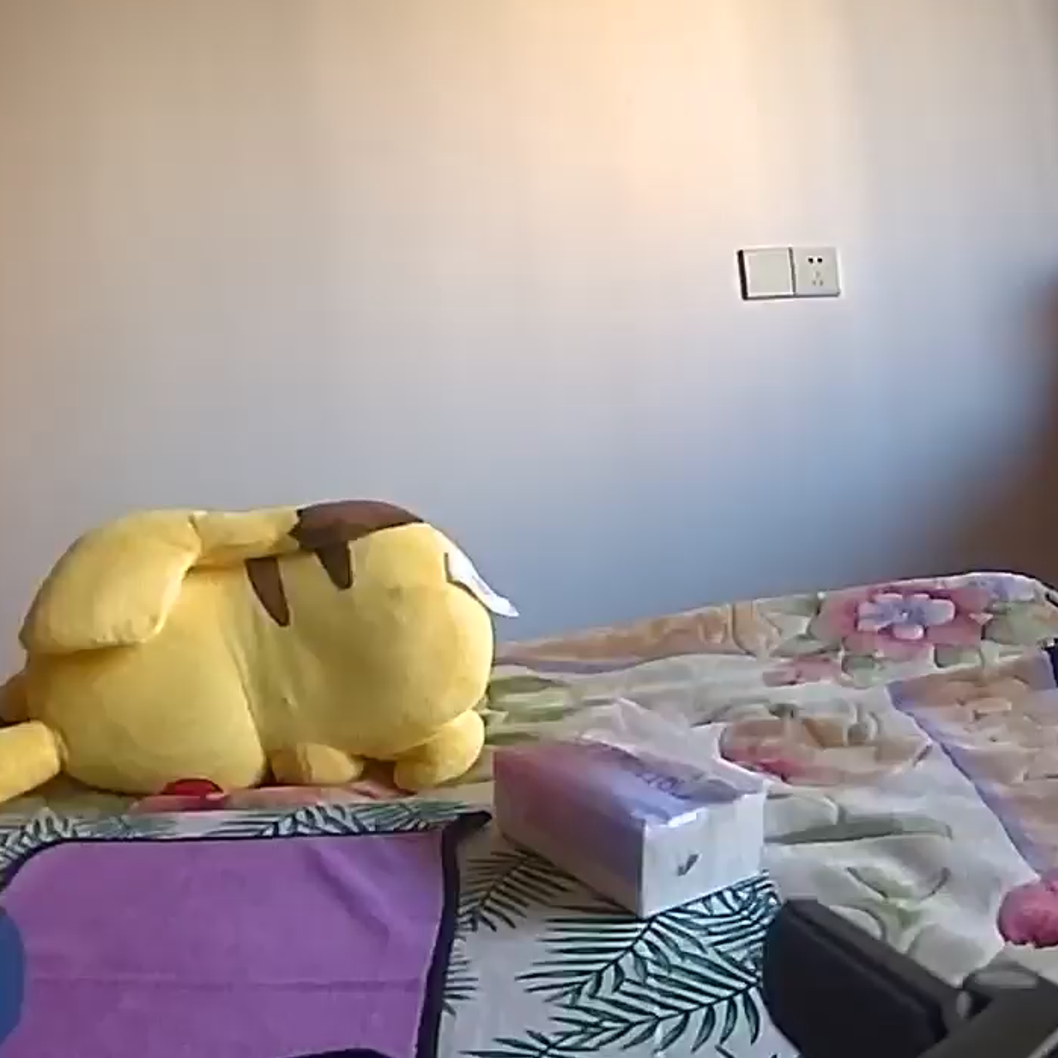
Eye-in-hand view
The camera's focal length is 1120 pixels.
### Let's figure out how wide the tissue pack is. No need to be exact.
3 in

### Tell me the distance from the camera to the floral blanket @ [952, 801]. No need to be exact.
27 in

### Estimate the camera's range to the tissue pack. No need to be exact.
22 in

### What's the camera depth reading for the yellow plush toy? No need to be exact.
34 in

